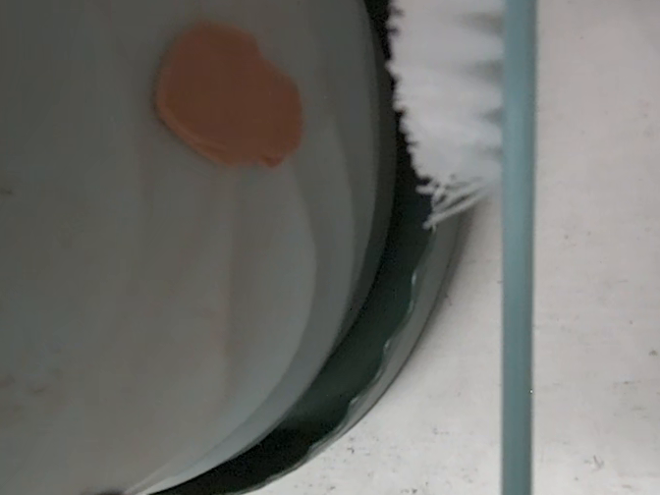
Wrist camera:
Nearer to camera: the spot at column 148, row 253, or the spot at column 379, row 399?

Pretty sure it's the spot at column 148, row 253.

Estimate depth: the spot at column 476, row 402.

184 mm, roughly.

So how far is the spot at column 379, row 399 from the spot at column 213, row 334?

The distance is about 74 mm.

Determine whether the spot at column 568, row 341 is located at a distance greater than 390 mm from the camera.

no

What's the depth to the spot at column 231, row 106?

I'd say 137 mm.

